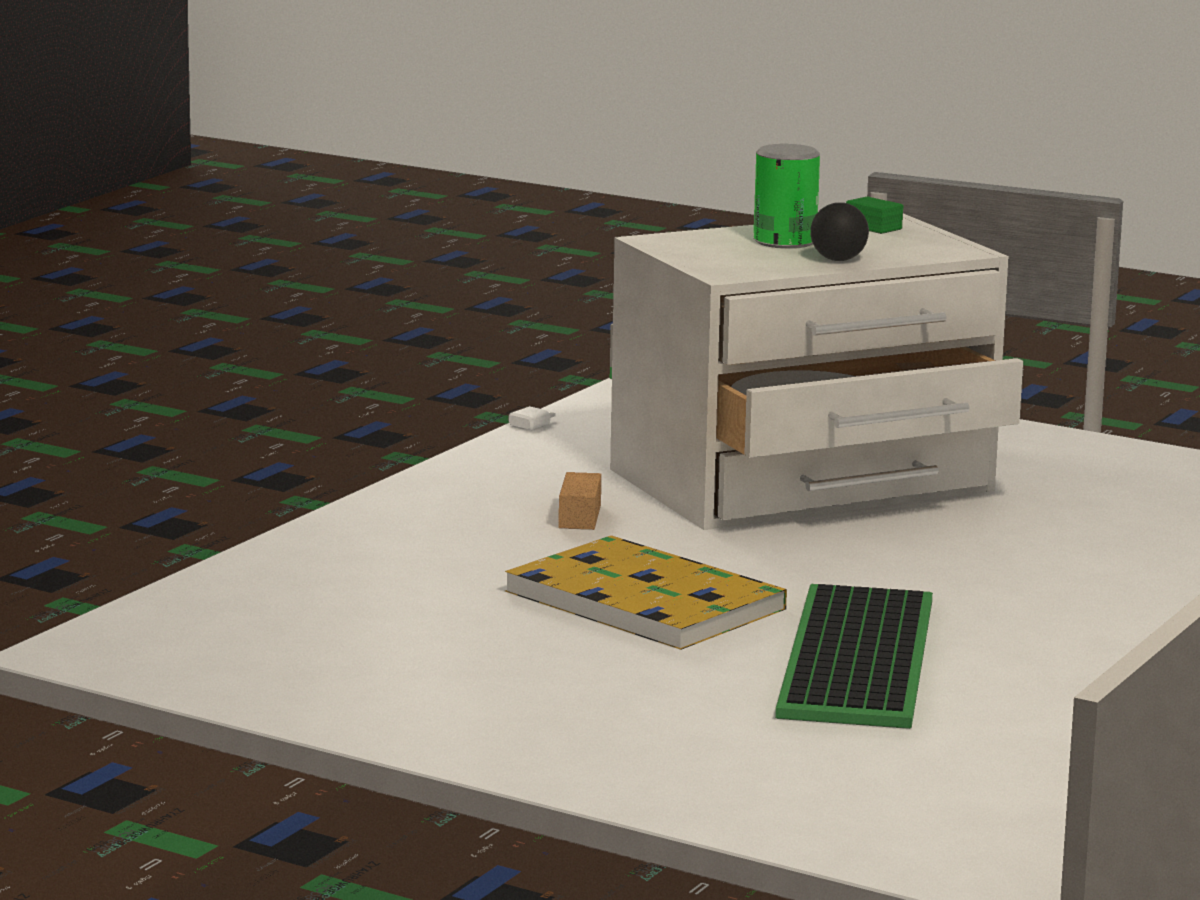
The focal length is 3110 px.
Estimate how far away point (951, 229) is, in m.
5.030
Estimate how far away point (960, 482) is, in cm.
363.2
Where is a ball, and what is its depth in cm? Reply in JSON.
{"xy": [839, 231], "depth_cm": 351.2}
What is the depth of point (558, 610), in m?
3.251
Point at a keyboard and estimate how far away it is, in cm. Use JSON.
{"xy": [856, 656], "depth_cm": 309.8}
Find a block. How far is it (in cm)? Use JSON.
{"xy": [880, 214], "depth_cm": 368.0}
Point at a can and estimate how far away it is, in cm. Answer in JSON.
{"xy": [785, 195], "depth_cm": 358.4}
